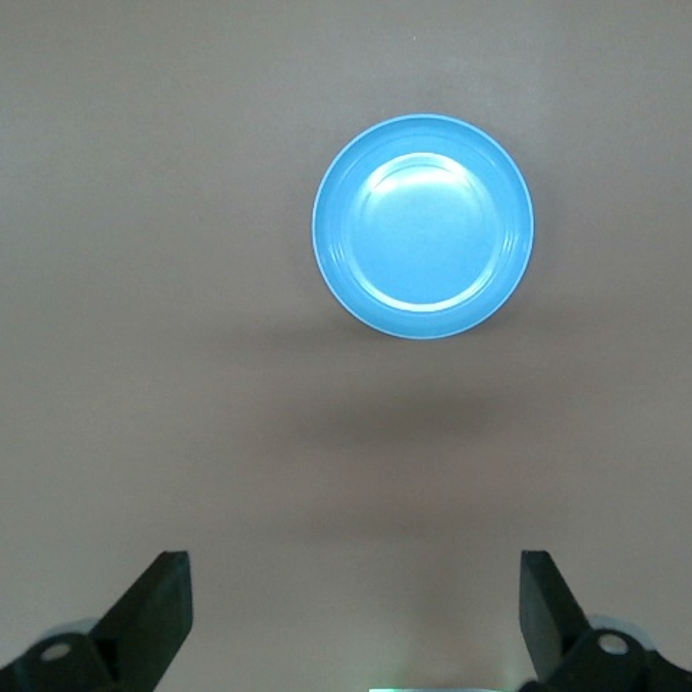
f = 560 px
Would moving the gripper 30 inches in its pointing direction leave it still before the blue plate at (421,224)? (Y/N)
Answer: N.
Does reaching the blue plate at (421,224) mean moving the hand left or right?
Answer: The blue plate at (421,224) is positioned to the gripper's right.
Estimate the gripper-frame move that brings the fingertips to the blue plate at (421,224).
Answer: Using the gripper's own axes, the move from the fingertips to the blue plate at (421,224) is 1.4 inches right, 5.9 inches up and 14.4 inches forward.
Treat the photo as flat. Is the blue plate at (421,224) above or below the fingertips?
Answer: In the photo, the blue plate at (421,224) is above the fingertips.
